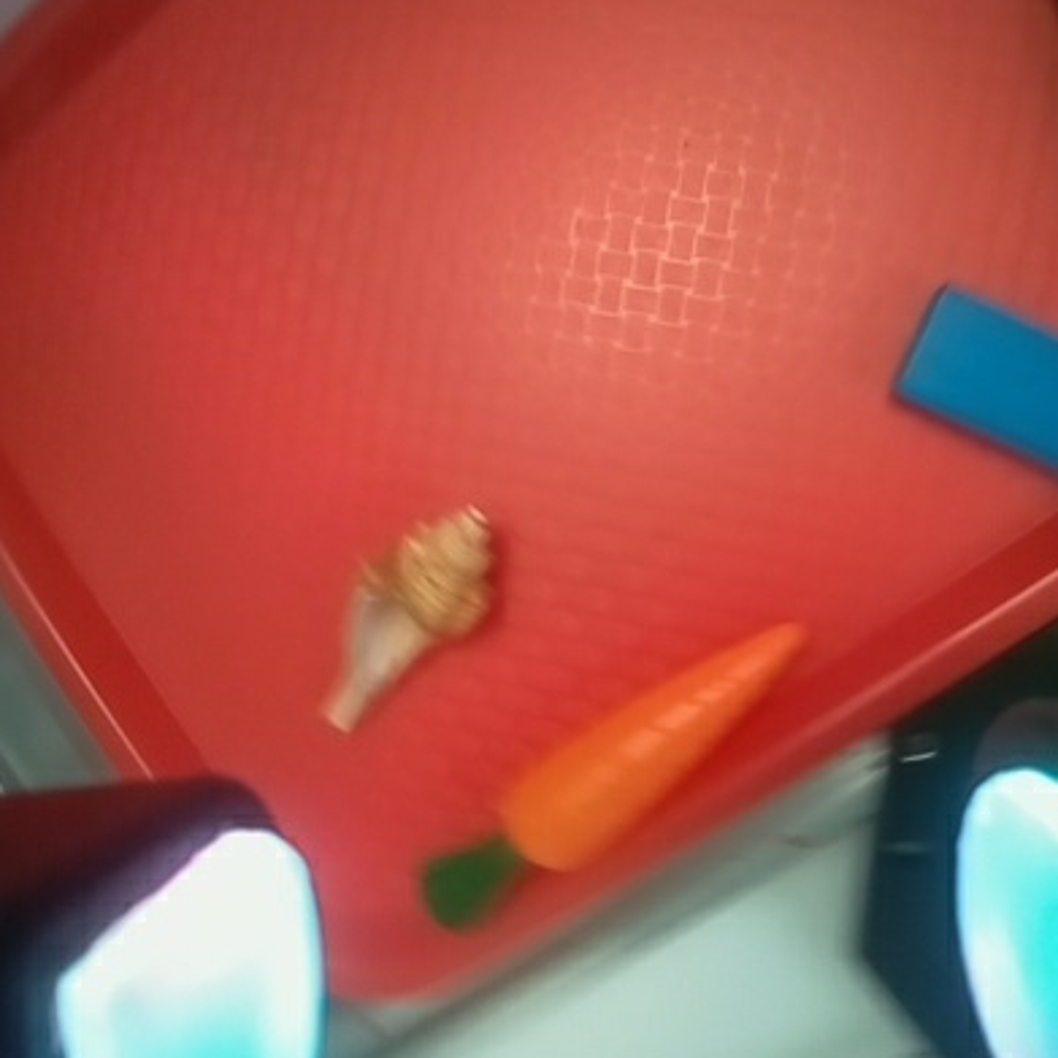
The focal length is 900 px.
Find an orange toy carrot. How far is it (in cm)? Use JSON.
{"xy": [637, 759], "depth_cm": 22.6}
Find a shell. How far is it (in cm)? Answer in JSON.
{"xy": [415, 612], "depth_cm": 23.1}
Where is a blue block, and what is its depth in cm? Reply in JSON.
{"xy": [1032, 388], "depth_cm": 22.3}
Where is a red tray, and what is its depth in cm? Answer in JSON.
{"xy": [637, 188], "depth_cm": 23.8}
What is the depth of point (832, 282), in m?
0.234
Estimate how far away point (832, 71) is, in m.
0.229
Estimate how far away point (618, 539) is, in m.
0.247
